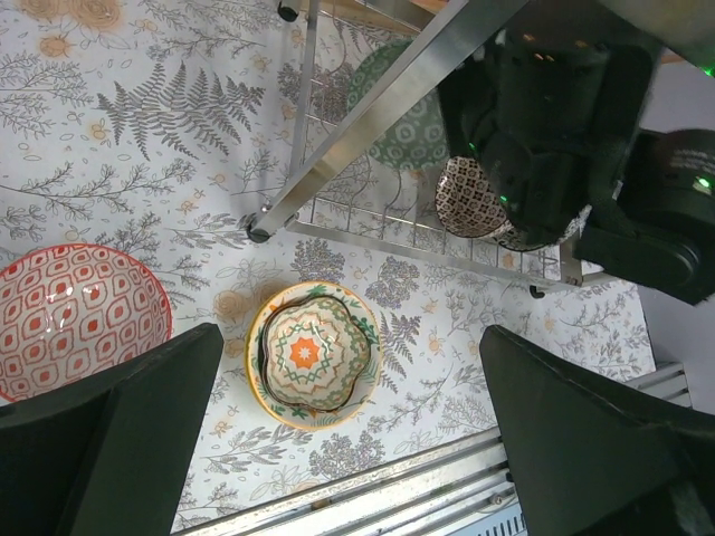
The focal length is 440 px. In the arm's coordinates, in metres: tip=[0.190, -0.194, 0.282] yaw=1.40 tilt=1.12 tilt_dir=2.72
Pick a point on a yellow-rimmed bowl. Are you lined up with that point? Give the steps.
Yellow-rimmed bowl: pixel (298, 418)
Where the gripper would land if lowered straight down: (212, 345)
Error right in the picture ≈ 0.062 m
Error up in the picture ≈ -0.059 m
Picture right, in the arm's axes = (cos(yaw), sin(yaw)) = (cos(1.40), sin(1.40)) = (0.170, 0.985)
Picture up, in the arm's axes = (-sin(yaw), cos(yaw)) = (-0.985, 0.170)
Move = error right × picture right + error up × picture up = 0.062 × (0.170, 0.985) + (-0.059) × (-0.985, 0.170) = (0.069, 0.051) m
Target = tip + move = (0.190, -0.194) + (0.069, 0.051) = (0.259, -0.143) m
Distance to move = √(0.069² + 0.051²) = 0.086 m
Lined up (within 0.02 m)? 0.086 ≥ 0.02, so no
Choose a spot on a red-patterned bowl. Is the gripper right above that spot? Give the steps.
Red-patterned bowl: pixel (83, 307)
Where the gripper would land if lowered straight down: (212, 345)
Error right in the picture ≈ -0.102 m
Error up in the picture ≈ 0.029 m
Picture right, in the arm's axes = (cos(yaw), sin(yaw)) = (cos(1.40), sin(1.40)) = (0.170, 0.985)
Picture up, in the arm's axes = (-sin(yaw), cos(yaw)) = (-0.985, 0.170)
Move = error right × picture right + error up × picture up = -0.102 × (0.170, 0.985) + 0.029 × (-0.985, 0.170) = (-0.046, -0.096) m
Target = tip + move = (0.190, -0.194) + (-0.046, -0.096) = (0.144, -0.290) m
Distance to move = √((-0.046)² + (-0.096)²) = 0.106 m
Lined up (within 0.02 m)? 0.106 ≥ 0.02, so no
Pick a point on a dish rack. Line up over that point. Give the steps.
Dish rack: pixel (339, 195)
Where the gripper would land if lowered straight down: (212, 345)
Error right in the picture ≈ 0.125 m
Error up in the picture ≈ 0.164 m
Picture right, in the arm's axes = (cos(yaw), sin(yaw)) = (cos(1.40), sin(1.40)) = (0.170, 0.985)
Picture up, in the arm's axes = (-sin(yaw), cos(yaw)) = (-0.985, 0.170)
Move = error right × picture right + error up × picture up = 0.125 × (0.170, 0.985) + 0.164 × (-0.985, 0.170) = (-0.140, 0.151) m
Target = tip + move = (0.190, -0.194) + (-0.140, 0.151) = (0.050, -0.043) m
Distance to move = √((-0.140)² + 0.151²) = 0.206 m
Already lined up (within 0.02 m)? 0.206 ≥ 0.02, so no
